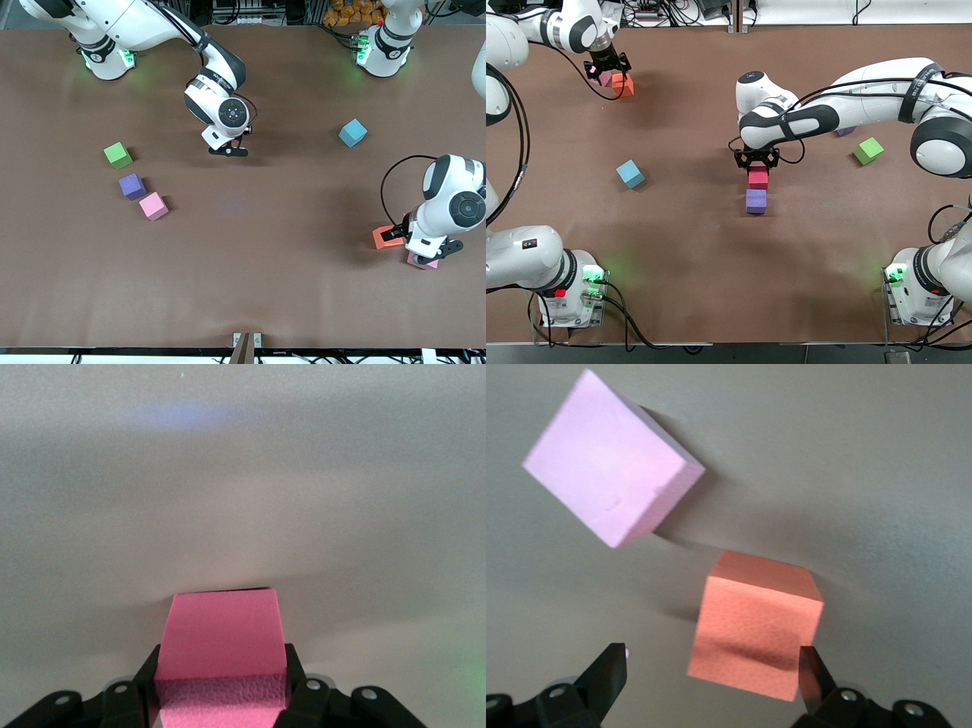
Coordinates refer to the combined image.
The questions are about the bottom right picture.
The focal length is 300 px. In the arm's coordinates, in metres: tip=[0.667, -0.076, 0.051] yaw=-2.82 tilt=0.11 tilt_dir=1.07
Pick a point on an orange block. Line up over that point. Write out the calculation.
Orange block: pixel (755, 626)
Going straight down, the gripper lands at: (713, 660)
Error right in the image ≈ 0.024 m
Error up in the image ≈ 0.025 m
Image right, in the arm's axes = (cos(yaw), sin(yaw)) = (cos(-2.82), sin(-2.82)) = (-0.949, -0.316)
Image up, in the arm's axes = (-sin(yaw), cos(yaw)) = (0.316, -0.949)
Move = error right * image right + error up * image up = 0.024 * (-0.949, -0.316) + 0.025 * (0.316, -0.949) = (-0.015, -0.031) m
Goal = tip + move = (0.667, -0.076) + (-0.015, -0.031) = (0.652, -0.107) m
Length of the move = sqrt((-0.015)^2 + (-0.031)^2) = 0.034 m
Lined up before moving (within 0.02 m)? 0.034 >= 0.02, so no
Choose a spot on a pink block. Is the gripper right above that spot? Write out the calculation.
Pink block: pixel (608, 467)
Going straight down, the gripper lands at: (713, 660)
Error right in the image ≈ -0.047 m
Error up in the image ≈ 0.105 m
Image right, in the arm's axes = (cos(yaw), sin(yaw)) = (cos(-2.82), sin(-2.82)) = (-0.949, -0.316)
Image up, in the arm's axes = (-sin(yaw), cos(yaw)) = (0.316, -0.949)
Move = error right * image right + error up * image up = -0.047 * (-0.949, -0.316) + 0.105 * (0.316, -0.949) = (0.078, -0.085) m
Goal = tip + move = (0.667, -0.076) + (0.078, -0.085) = (0.745, -0.161) m
Length of the move = sqrt(0.078^2 + (-0.085)^2) = 0.115 m
Lined up (within 0.02 m)? 0.115 >= 0.02, so no
